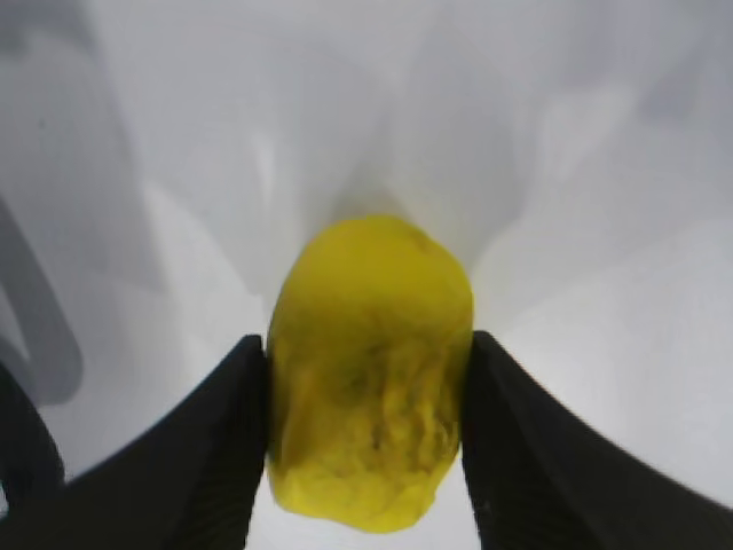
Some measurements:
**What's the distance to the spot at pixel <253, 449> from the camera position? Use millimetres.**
Approximately 103mm

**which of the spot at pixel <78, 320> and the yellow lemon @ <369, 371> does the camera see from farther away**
The spot at pixel <78, 320>

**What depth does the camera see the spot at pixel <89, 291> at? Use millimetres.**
Approximately 153mm

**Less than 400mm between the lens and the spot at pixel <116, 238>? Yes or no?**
Yes

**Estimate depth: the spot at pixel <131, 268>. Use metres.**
Approximately 0.148m

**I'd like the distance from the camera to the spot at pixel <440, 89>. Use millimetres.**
Approximately 121mm

